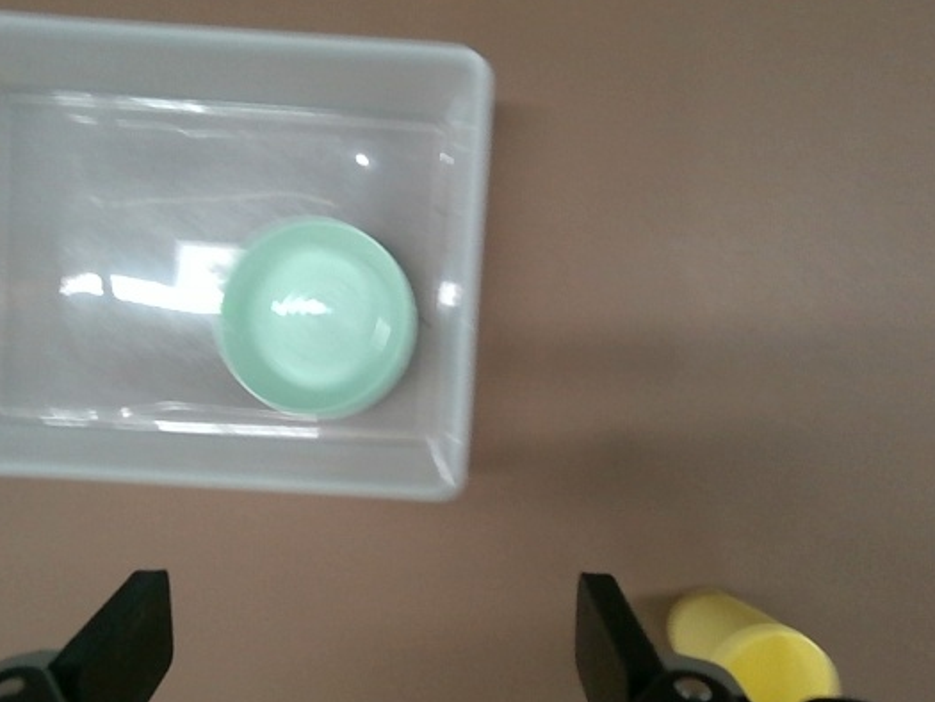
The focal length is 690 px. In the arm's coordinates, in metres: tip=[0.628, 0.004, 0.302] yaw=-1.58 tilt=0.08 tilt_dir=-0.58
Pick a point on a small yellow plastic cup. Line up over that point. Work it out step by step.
Small yellow plastic cup: pixel (777, 665)
Where the gripper would land: (383, 435)
Offset right in the picture ≈ 0.240 m
Offset up in the picture ≈ -0.141 m
Picture right, in the arm's axes = (cos(yaw), sin(yaw)) = (cos(-1.58), sin(-1.58)) = (-0.009, -1.000)
Picture up, in the arm's axes = (-sin(yaw), cos(yaw)) = (1.000, -0.009)
Move = offset right × picture right + offset up × picture up = 0.240 × (-0.009, -1.000) + (-0.141) × (1.000, -0.009) = (-0.143, -0.239) m
Target = tip + move = (0.628, 0.004) + (-0.143, -0.239) = (0.485, -0.235) m
Length of the move = √((-0.143)² + (-0.239)²) = 0.279 m
Lined up before the move (within 0.02 m)? 0.279 ≥ 0.02, so no
